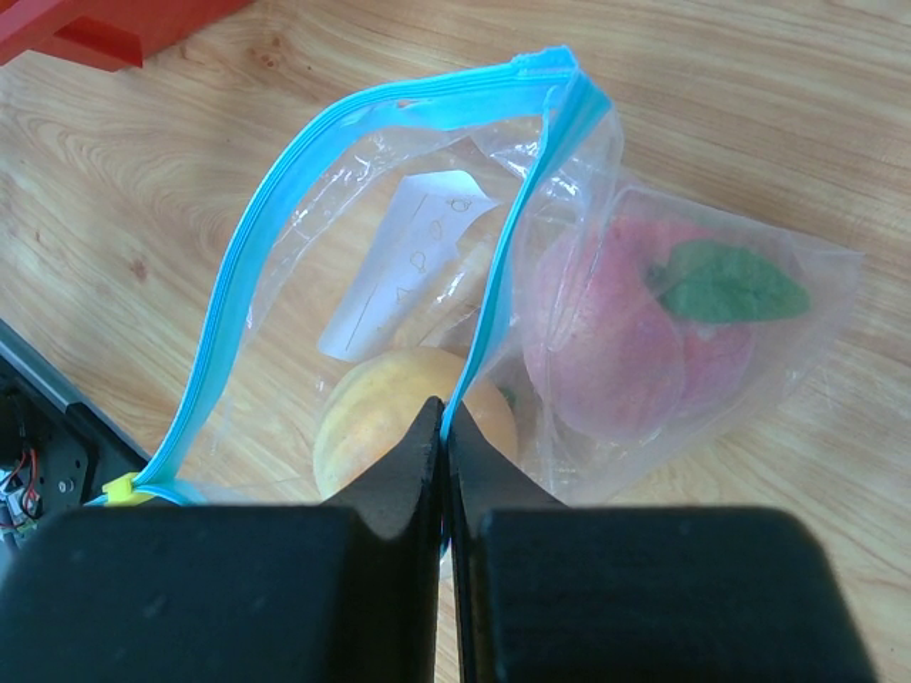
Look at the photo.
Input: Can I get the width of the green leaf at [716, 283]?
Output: 0.027 m
